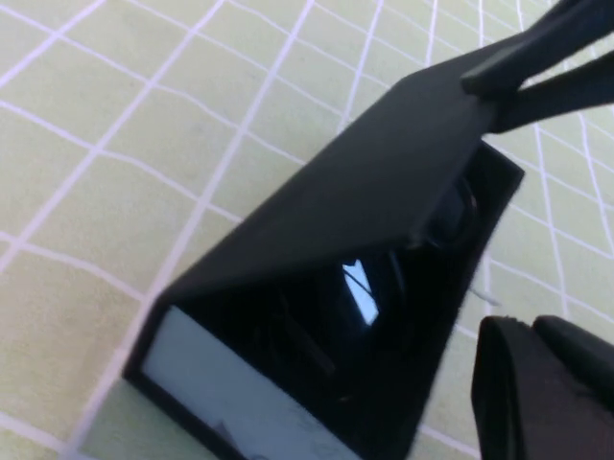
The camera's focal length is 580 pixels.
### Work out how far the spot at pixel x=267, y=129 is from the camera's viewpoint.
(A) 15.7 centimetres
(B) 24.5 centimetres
B

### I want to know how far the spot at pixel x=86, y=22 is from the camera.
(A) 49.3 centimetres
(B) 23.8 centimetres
B

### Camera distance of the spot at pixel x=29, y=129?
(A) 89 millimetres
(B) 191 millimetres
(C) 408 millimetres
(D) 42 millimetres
B

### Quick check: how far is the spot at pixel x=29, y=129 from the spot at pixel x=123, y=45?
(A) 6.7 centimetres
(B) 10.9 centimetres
A

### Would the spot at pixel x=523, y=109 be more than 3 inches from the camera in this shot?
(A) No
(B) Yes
B

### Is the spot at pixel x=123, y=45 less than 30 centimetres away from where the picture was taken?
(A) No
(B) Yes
B

